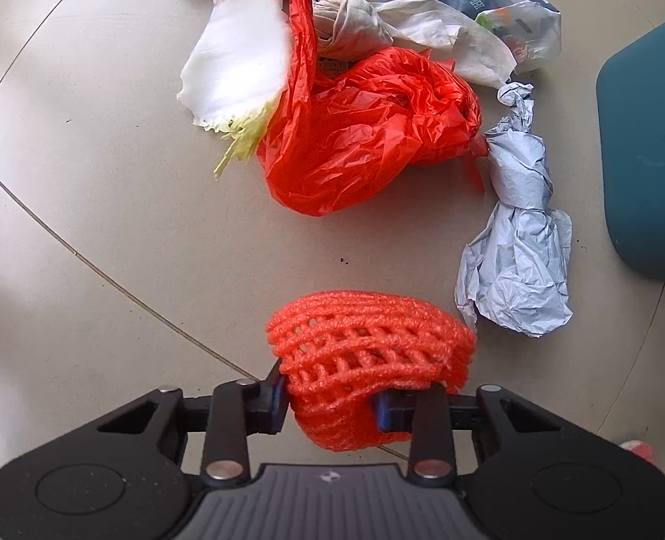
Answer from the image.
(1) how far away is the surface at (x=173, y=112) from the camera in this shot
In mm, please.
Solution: ~170mm
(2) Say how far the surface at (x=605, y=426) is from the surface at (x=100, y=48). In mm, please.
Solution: ~485mm
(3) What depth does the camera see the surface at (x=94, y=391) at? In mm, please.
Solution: ~168mm
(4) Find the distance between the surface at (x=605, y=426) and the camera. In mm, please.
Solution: ~214mm
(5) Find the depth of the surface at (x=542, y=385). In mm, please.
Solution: ~202mm
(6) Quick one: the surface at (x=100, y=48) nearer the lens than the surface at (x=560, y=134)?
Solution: Yep
